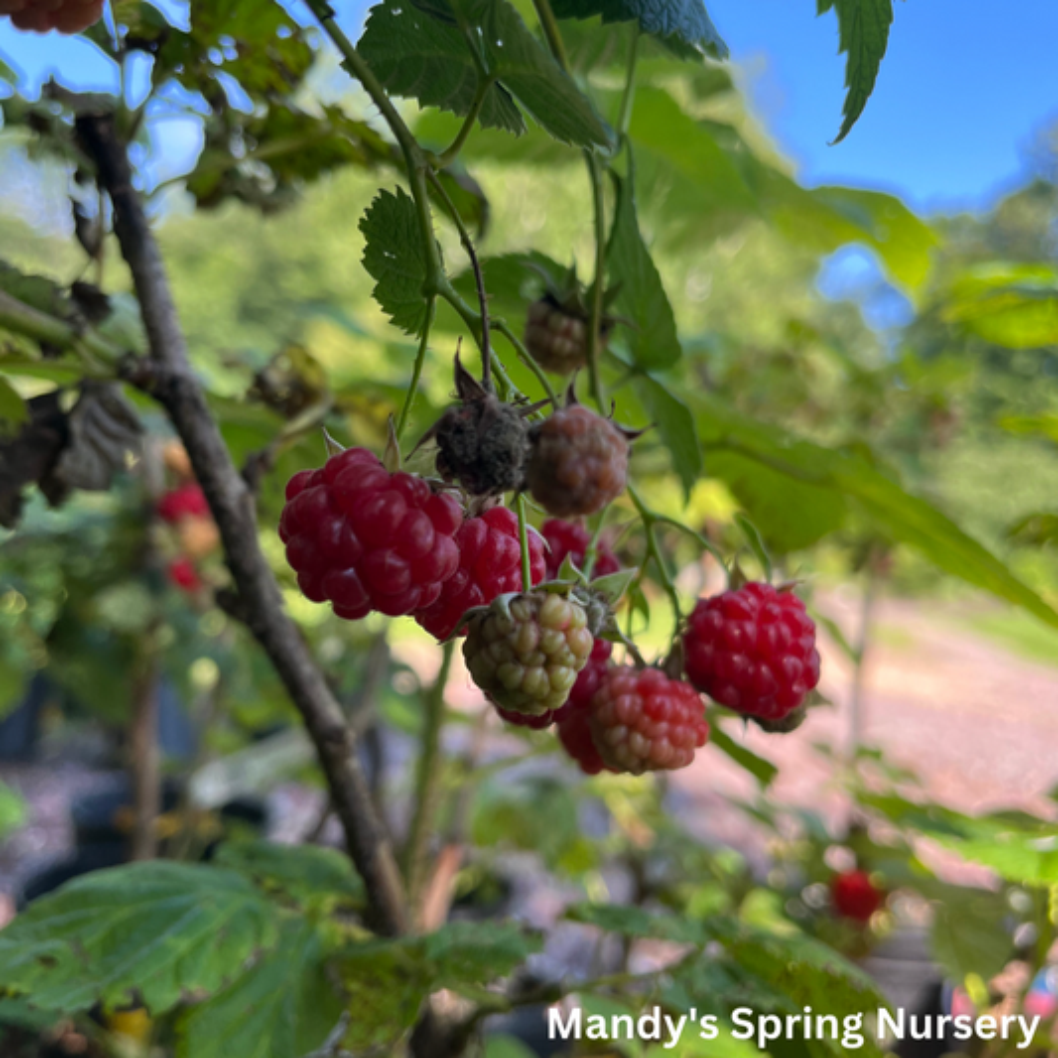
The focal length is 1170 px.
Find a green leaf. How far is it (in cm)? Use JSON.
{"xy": [423, 973], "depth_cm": 19.6}
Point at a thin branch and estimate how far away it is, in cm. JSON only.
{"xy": [245, 530], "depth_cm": 17.9}
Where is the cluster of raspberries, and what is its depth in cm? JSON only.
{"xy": [542, 622], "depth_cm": 13.5}
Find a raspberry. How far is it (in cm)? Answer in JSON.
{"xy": [368, 536], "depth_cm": 13.2}
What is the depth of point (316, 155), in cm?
22.0
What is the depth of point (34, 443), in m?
0.194
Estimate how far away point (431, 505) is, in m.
0.136
